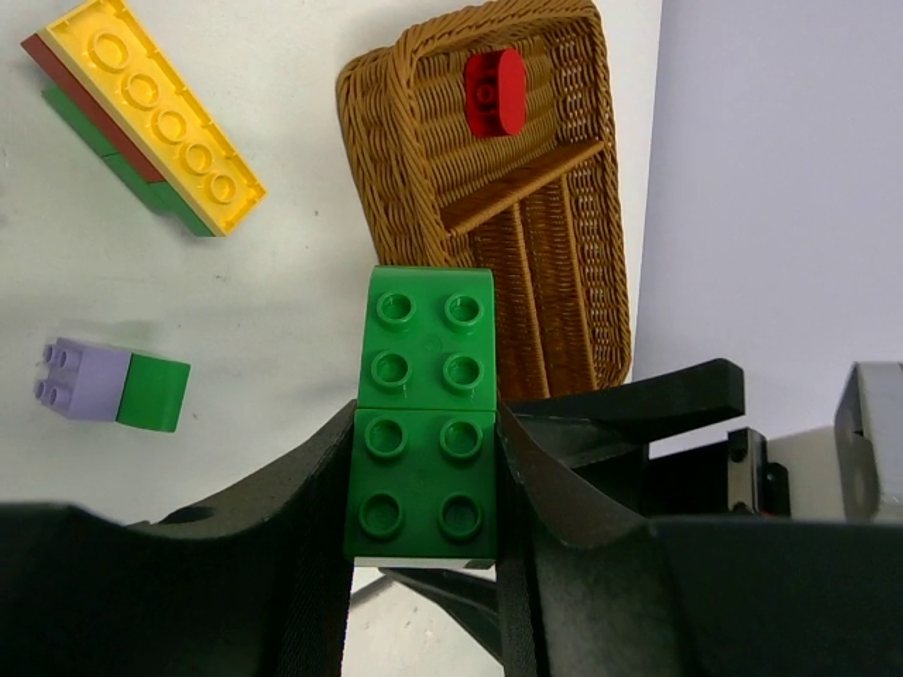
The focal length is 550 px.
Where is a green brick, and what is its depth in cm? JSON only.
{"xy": [421, 487], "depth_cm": 11.8}
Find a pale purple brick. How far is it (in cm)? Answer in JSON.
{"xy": [82, 387], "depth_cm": 22.8}
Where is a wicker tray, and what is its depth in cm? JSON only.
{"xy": [484, 212], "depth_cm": 38.7}
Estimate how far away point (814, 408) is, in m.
0.740
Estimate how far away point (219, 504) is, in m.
0.081
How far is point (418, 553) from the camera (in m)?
0.113
